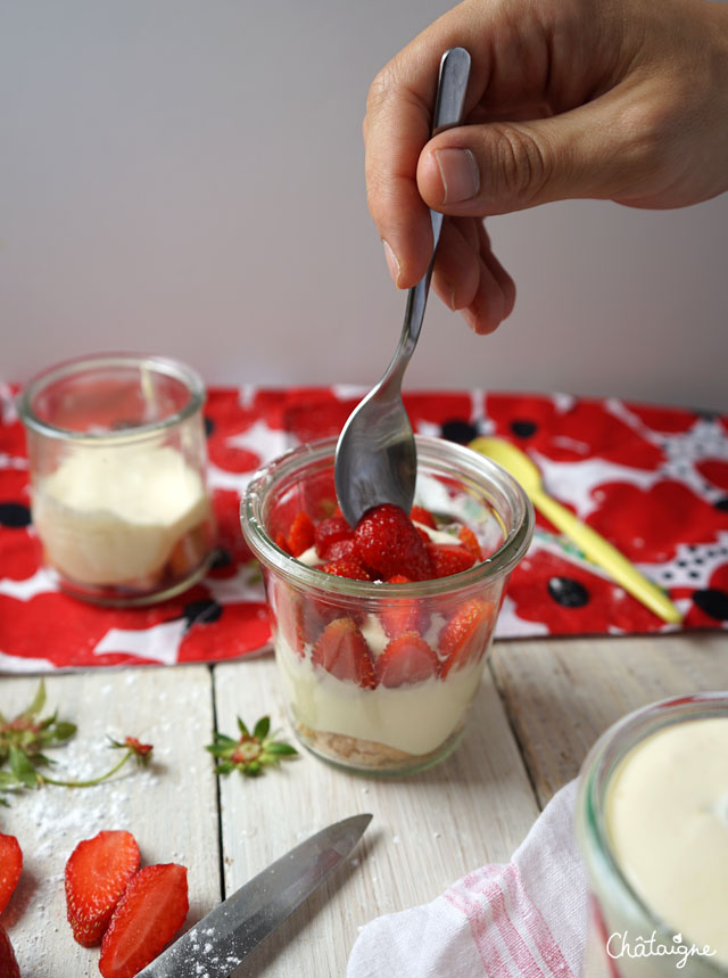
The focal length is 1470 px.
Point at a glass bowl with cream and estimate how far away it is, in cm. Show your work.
Pixel: (385, 611)
Edges: (360, 771), (419, 436)
Span in pixels = sqrt((419 - 360)**2 + (771 - 436)**2) = 340 px
Actual span ~ 9.2 cm
Depth = focal length * actual span / span in pixels = 1470 * 9.2 / 340 = 39.8 cm
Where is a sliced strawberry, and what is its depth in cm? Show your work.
Pixel: (98, 882)
Edges: (77, 940), (116, 831)
Span in pixels = sqrt((116 - 77)**2 + (940 - 831)**2) = 116 px
Actual span ~ 2.9 cm
Depth = focal length * actual span / span in pixels = 1470 * 2.9 / 116 = 36.8 cm
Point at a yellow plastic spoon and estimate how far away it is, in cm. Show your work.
Pixel: (577, 527)
Edges: (477, 438), (679, 621)
Span in pixels = sqrt((679 - 477)**2 + (621 - 438)**2) = 273 px
Actual span ~ 9.4 cm
Depth = focal length * actual span / span in pixels = 1470 * 9.4 / 273 = 50.6 cm
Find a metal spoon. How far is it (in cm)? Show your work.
Pixel: (382, 410)
Edges: (355, 523), (461, 48)
Span in pixels = sqrt((461 - 355)**2 + (523 - 48)**2) = 487 px
Actual span ~ 13.9 cm
Depth = focal length * actual span / span in pixels = 1470 * 13.9 / 487 = 42.0 cm
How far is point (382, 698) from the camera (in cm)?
39.0
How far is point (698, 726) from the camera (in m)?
0.33
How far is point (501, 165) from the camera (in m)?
0.39
